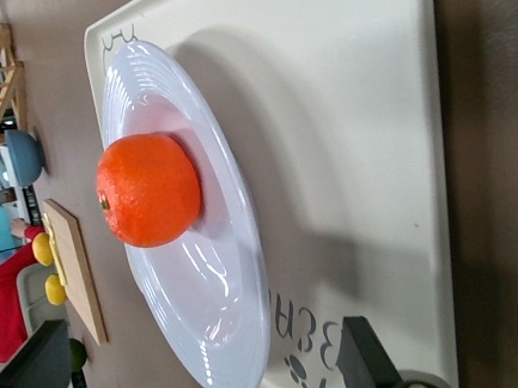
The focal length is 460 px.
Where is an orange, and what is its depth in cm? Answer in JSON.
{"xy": [148, 189], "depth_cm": 27.8}
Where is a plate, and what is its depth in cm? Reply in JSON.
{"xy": [211, 310], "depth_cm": 31.9}
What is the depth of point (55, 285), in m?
1.168
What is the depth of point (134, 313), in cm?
59.9
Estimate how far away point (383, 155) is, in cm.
17.0
